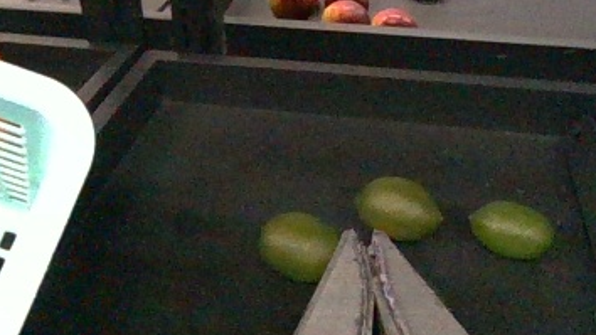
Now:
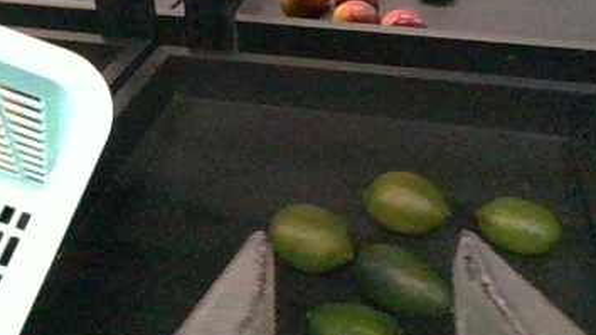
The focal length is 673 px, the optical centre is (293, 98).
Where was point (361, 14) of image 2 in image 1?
[350, 14]
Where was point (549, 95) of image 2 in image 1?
[541, 94]
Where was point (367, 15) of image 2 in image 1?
[357, 16]
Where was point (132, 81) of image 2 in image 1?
[119, 88]
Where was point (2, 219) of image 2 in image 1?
out of view
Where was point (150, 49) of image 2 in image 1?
[137, 54]
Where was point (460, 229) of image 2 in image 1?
[453, 234]
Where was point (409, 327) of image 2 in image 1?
out of view
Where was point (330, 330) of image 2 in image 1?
out of view
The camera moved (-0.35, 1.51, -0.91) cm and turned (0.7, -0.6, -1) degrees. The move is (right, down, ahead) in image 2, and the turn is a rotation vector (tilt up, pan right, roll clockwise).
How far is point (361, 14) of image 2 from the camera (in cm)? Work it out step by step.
Same point in image 1: (350, 14)
Lens distortion: small
Without the rotation = (350, 14) rotated by (-0.7, 0.6, 1) degrees = (358, 23)
Shift in y = 23 - 14 = 9 px, too small to triangulate
Estimated depth ≈ 102.9 cm
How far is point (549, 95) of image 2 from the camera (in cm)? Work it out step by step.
Same point in image 1: (541, 94)
Lens distortion: small
Without the rotation = (541, 94) rotated by (-0.7, 0.6, 1) degrees = (549, 107)
Shift in y = 107 - 95 = 12 px
Pixels from centre = 107 - 98 = 9 px
Depth = (focal length × move down - pixels from centre × move ahead) / shift = (673 × 1.51 - 9 × (-0.91)) / 12 = (1016.23 - (-8.19)) / 12 = 1024.42 / 12 = 85.4 cm
